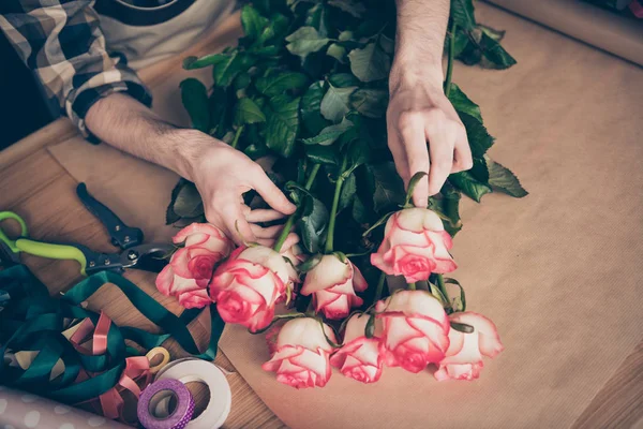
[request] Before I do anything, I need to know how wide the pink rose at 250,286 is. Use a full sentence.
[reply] The physical width of the pink rose at 250,286 comes out to 0.09 m.
